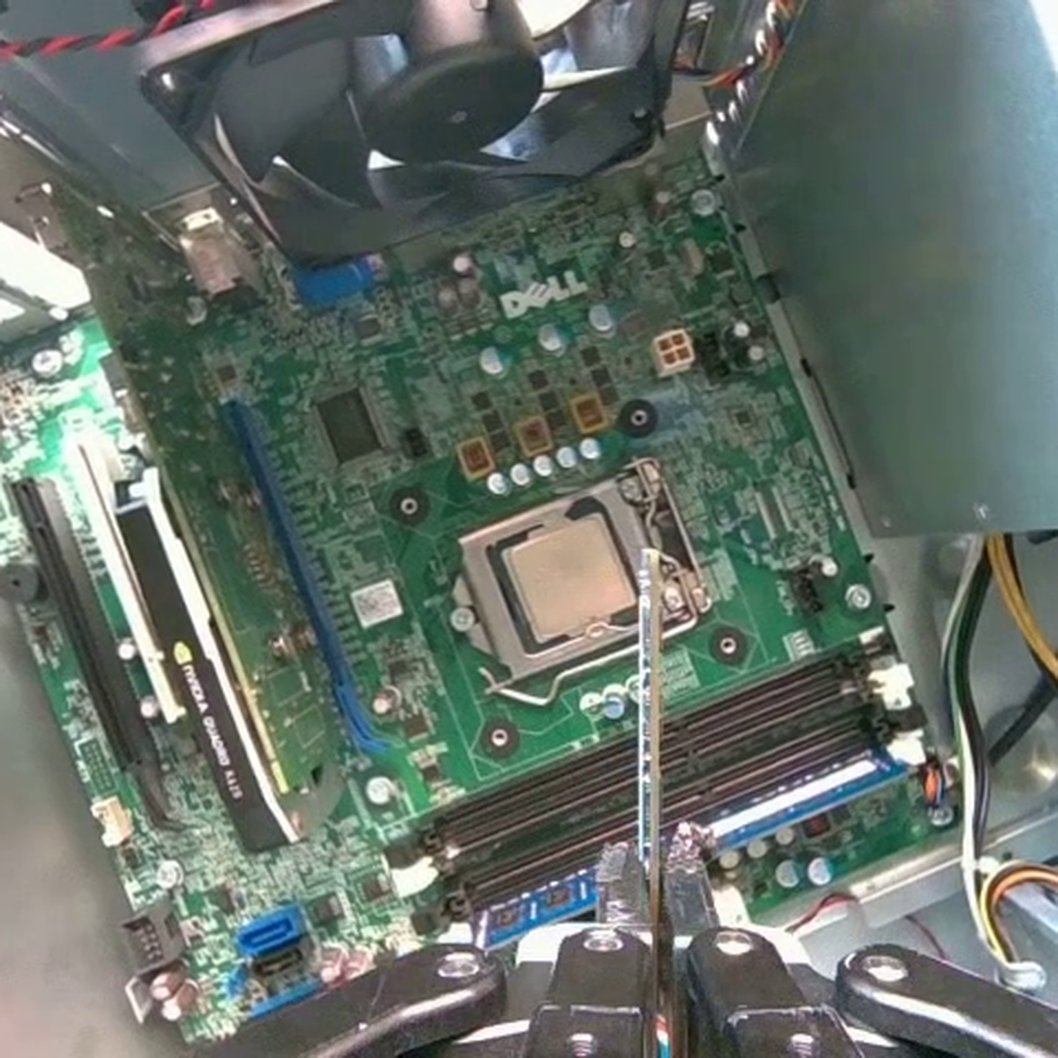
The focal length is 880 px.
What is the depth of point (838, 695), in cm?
26.5
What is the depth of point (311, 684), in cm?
23.1
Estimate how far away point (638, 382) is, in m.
0.270
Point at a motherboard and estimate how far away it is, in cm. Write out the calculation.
Location: (318, 523)
Edge pixels: (44, 677), (813, 420)
Size in pixels = √((813 − 44)² + (677 − 420)²) = 811 px
Physical size ≈ 24.6 cm
Depth = focal length × physical size ÷ size in pixels = 880 × 24.6 ÷ 811 = 26.7 cm
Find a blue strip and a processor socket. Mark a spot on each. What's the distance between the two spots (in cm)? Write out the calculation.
Blue strip: at (239, 417), depth ≈ 25.4 cm
Processor socket: at (547, 583), depth ≈ 26.2 cm
Difference in the image plane ≈ 10.2 cm
Depth difference = 26.2 − 25.4 = 0.8 cm
Straight-line distance = √(difference in the image plane² + depth difference²) = √(10.2² + 0.8²) = 10.2 cm
